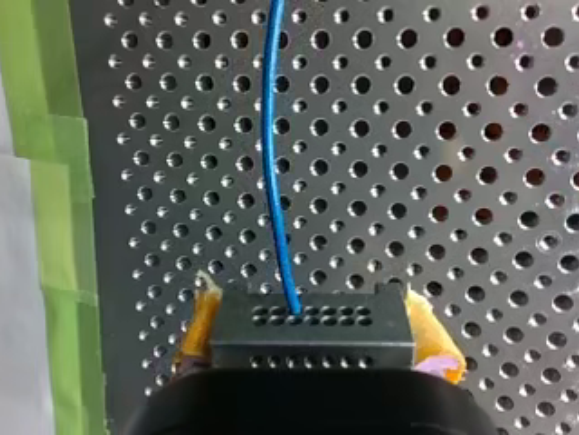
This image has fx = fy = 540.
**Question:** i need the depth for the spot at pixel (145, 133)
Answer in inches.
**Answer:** 11.7 inches

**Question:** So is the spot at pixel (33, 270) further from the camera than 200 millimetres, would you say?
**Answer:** yes

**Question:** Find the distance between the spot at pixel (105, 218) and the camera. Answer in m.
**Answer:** 0.320 metres

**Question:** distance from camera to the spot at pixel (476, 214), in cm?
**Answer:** 26.4 centimetres

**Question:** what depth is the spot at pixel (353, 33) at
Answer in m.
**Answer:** 0.252 metres

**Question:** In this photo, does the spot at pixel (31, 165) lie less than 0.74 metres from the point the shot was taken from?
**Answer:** yes

